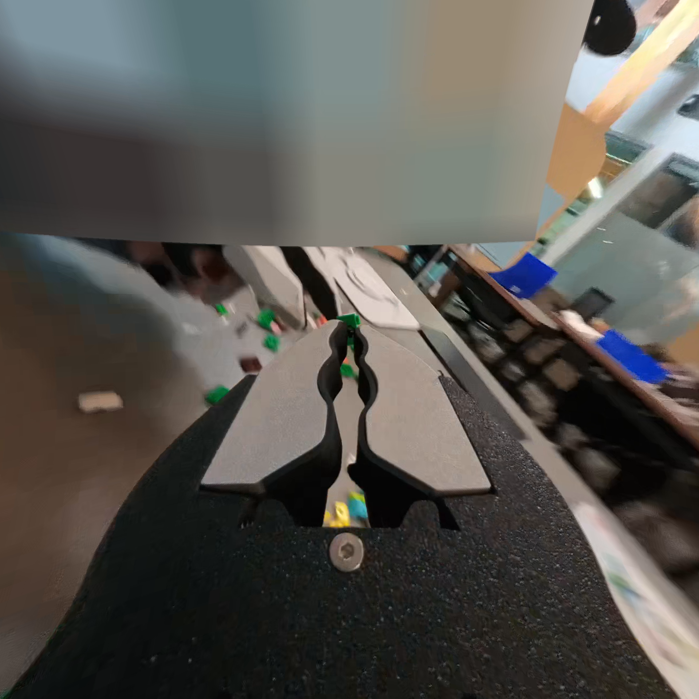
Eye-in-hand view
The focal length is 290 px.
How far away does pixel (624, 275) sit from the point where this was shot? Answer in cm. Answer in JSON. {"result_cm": 300.7}
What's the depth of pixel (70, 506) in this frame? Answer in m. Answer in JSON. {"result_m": 0.137}
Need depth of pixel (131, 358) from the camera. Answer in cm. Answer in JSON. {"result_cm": 20.3}
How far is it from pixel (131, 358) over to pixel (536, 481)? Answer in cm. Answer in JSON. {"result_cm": 23.7}
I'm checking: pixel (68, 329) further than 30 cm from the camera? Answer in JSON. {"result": false}
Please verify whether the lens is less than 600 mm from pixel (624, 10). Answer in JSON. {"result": false}
